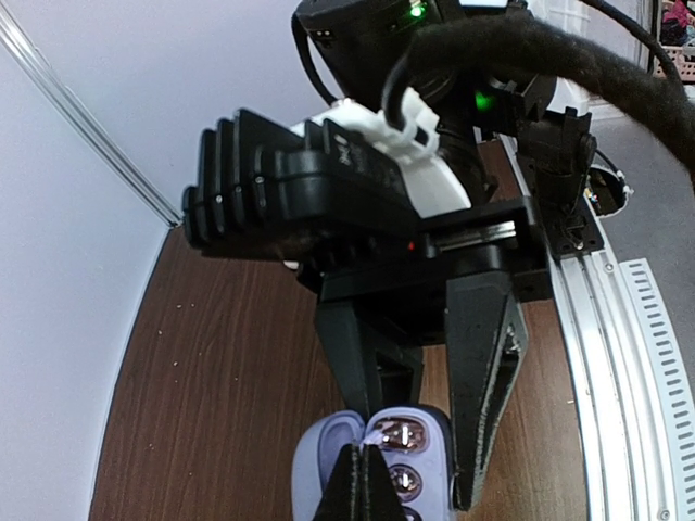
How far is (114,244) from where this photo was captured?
24.96 inches

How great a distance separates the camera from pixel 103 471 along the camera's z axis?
44.8 centimetres

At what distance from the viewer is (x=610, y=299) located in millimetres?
336

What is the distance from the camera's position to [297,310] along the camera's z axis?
0.49 meters

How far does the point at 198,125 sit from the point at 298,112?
196 millimetres

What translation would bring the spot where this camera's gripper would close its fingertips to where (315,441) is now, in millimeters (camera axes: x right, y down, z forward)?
(-13, -2, 7)

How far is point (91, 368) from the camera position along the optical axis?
528mm

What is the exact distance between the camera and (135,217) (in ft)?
2.28

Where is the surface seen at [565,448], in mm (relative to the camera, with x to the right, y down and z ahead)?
(197, 168, 280)

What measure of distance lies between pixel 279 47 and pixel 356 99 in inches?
17.54

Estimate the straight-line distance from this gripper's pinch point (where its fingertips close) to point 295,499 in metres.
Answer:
0.03

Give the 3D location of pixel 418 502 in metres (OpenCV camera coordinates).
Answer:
(0.019, 0.071, 0.096)

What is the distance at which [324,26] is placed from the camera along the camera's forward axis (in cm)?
11.8

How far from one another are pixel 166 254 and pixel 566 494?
78.1cm

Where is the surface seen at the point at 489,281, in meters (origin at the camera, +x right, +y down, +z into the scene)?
(0.041, 0.003, 0.109)

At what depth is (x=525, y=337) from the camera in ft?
0.46

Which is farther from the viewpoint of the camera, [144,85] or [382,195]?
[144,85]

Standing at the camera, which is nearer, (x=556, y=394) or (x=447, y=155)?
(x=447, y=155)

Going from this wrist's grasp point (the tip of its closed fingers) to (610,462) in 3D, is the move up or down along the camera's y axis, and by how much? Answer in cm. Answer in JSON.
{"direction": "down", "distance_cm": 12.5}

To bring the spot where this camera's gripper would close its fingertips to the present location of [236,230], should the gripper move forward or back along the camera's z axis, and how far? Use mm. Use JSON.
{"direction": "back", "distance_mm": 31}

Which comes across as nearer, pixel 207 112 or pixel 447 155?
pixel 447 155

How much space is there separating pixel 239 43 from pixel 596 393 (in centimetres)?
66.0

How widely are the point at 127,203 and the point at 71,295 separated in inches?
9.82

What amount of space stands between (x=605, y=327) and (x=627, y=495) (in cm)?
17.6

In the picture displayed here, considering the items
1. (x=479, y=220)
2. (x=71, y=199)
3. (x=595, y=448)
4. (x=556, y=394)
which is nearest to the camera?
(x=479, y=220)

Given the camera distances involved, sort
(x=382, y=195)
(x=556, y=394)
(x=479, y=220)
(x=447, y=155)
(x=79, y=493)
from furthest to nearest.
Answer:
(x=79, y=493) → (x=556, y=394) → (x=447, y=155) → (x=479, y=220) → (x=382, y=195)

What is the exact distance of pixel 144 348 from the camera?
1.852 feet
